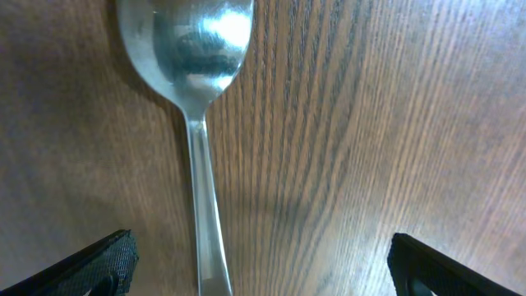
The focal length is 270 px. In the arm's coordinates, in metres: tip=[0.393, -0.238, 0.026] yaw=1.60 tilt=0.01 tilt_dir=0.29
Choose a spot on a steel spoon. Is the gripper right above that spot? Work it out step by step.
Steel spoon: pixel (196, 123)
Where the gripper would land: (260, 191)
Offset right in the picture ≈ -0.026 m
Offset up in the picture ≈ 0.034 m
Picture right, in the arm's axes = (cos(yaw), sin(yaw)) = (cos(1.60), sin(1.60)) = (-0.029, 1.000)
Picture up, in the arm's axes = (-sin(yaw), cos(yaw)) = (-1.000, -0.029)
Move = offset right * picture right + offset up * picture up = -0.026 * (-0.029, 1.000) + 0.034 * (-1.000, -0.029) = (-0.033, -0.027) m
Target = tip + move = (0.393, -0.238) + (-0.033, -0.027) = (0.360, -0.265) m
Distance to move = sqrt((-0.033)^2 + (-0.027)^2) = 0.043 m
Lined up (within 0.02 m)? 0.043 >= 0.02, so no
